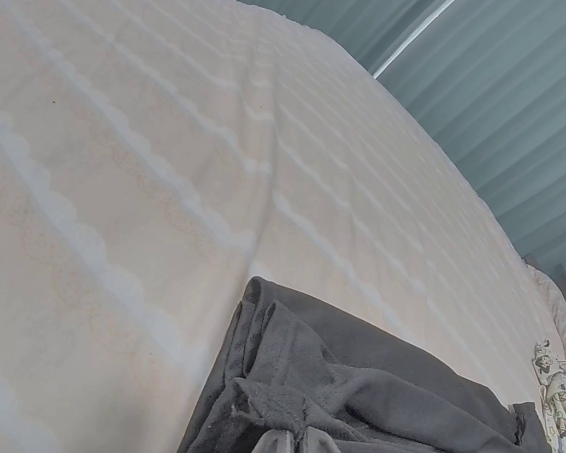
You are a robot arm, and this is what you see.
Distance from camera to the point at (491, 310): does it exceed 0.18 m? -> Yes
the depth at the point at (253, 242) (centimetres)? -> 20.2 cm
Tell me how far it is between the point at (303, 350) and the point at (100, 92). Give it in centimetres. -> 25.0 cm
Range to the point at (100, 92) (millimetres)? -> 207 mm
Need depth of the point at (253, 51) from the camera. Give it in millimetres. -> 459 mm
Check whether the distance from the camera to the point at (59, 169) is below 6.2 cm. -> No
